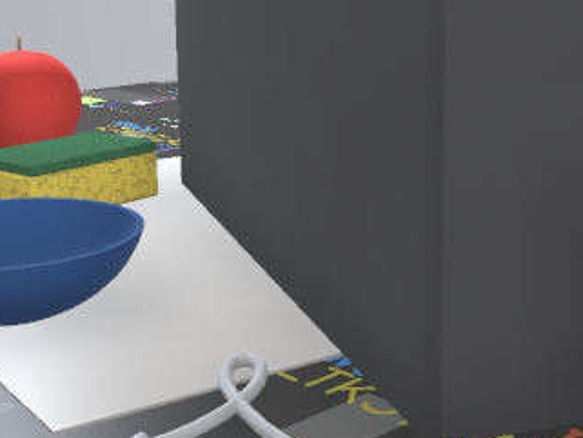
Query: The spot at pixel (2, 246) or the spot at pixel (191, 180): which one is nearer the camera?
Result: spot at pixel (2, 246)
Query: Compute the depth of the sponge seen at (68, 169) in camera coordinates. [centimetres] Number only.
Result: 63.2
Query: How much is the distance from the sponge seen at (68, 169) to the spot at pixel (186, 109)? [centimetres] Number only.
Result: 9.0
